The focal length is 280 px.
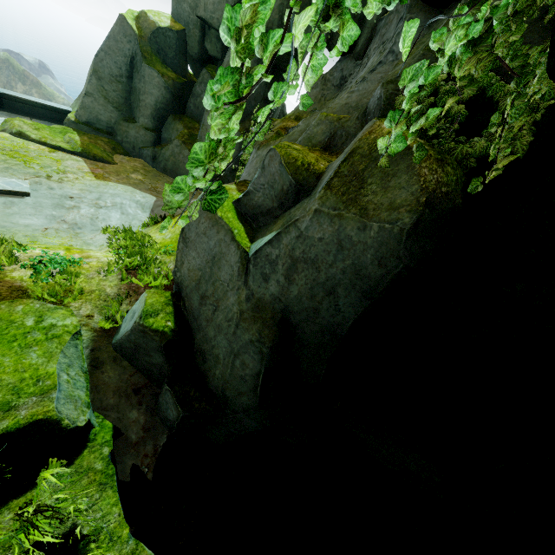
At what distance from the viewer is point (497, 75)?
3340 mm

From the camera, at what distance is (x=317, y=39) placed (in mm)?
1896

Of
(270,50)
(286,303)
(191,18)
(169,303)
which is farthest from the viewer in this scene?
(191,18)

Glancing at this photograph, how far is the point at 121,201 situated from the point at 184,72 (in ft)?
30.6

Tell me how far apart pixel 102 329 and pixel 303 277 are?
11.8 ft

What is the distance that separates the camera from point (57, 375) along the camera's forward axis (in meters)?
3.57

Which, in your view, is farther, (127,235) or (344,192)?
(127,235)

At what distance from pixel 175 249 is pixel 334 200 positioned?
4.89 meters

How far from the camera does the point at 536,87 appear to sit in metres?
2.57

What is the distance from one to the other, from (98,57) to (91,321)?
48.1ft

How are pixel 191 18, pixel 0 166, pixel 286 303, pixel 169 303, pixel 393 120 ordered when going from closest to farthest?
pixel 393 120, pixel 286 303, pixel 169 303, pixel 0 166, pixel 191 18

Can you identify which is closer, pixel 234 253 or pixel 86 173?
pixel 234 253

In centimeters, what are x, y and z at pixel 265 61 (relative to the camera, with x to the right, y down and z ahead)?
(-7, -120, 154)

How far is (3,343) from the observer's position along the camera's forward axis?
140 inches

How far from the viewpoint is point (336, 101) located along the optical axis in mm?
6184

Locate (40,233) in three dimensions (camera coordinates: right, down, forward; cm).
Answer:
(-604, -111, 706)

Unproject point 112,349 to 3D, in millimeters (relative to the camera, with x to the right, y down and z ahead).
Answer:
(-2681, 1161, 4504)

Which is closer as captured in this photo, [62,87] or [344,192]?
[344,192]

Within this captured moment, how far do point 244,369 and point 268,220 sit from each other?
2189 millimetres

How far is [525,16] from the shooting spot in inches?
86.3

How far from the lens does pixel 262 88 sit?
12992mm

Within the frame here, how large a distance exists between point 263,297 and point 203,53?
53.0ft

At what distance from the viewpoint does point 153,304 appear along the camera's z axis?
4.19 meters
